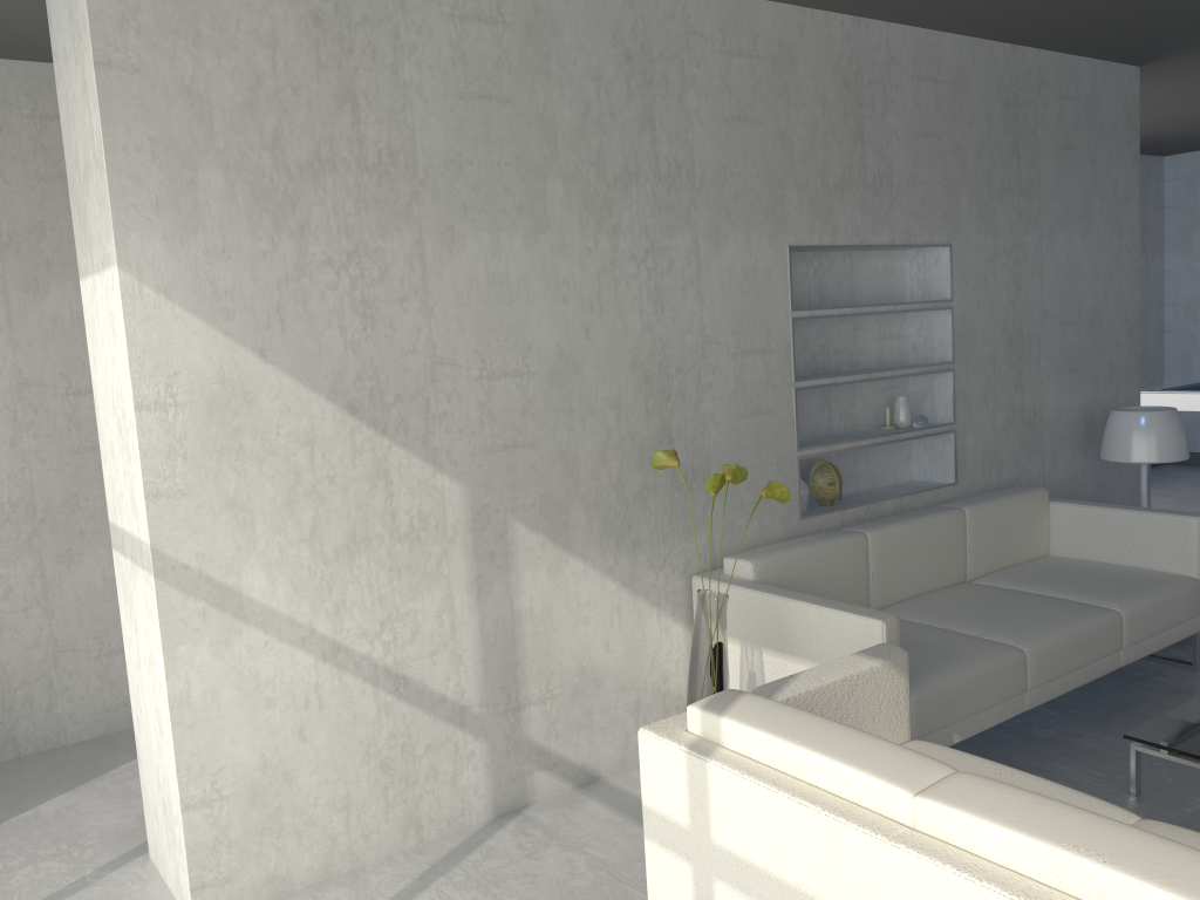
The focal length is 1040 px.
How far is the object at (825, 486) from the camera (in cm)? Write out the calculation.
Edge pixels: (825, 460), (825, 506)
Real size ≈ 17.6 cm
Size in pixels = 506 - 460 = 46 px
Depth = focal length · real size / size in pixels = 1040 · 17.6 / 46 = 397.9 cm
